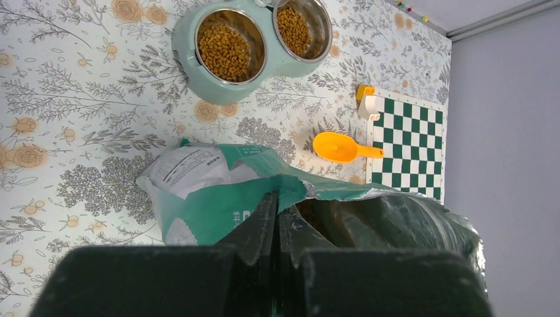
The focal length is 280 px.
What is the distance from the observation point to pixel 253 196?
6.15 inches

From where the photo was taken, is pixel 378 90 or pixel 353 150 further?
pixel 378 90

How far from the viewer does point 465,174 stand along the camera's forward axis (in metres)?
0.823

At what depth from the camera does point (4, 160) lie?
1.126ft

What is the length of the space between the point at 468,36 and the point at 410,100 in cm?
31.8

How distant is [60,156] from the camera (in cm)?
37.1

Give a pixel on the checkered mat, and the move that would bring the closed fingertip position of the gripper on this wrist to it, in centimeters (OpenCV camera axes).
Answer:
[405,146], offset (33.0, -5.9, 59.7)

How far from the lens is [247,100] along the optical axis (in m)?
0.513

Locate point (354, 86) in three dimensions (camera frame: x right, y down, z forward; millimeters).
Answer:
(169, -171, 650)

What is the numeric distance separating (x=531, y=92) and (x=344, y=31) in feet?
1.680

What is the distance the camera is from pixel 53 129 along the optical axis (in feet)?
1.205

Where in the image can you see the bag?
[218,205]

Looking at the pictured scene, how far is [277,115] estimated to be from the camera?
0.543m

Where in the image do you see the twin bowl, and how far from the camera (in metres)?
(181,46), 0.422 metres

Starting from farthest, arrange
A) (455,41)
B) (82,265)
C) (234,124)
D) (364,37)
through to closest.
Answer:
(455,41)
(364,37)
(234,124)
(82,265)

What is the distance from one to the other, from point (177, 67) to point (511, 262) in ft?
2.931

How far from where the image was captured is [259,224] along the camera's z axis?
0.096 metres

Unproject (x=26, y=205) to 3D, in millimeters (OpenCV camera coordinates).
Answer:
(-321, 56, 354)

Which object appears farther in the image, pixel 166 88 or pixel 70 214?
pixel 166 88

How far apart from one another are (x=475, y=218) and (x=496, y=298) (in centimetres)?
20.8
